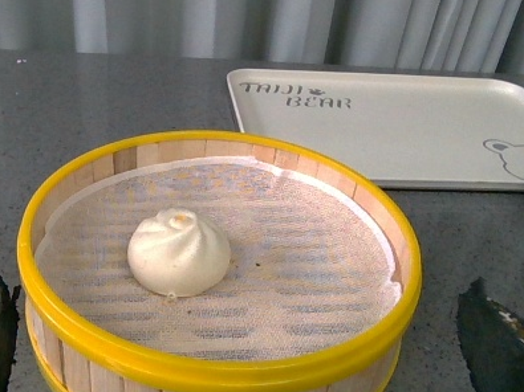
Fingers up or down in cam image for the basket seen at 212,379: Down.
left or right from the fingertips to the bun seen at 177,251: Left.
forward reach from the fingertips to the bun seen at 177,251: 6 inches.
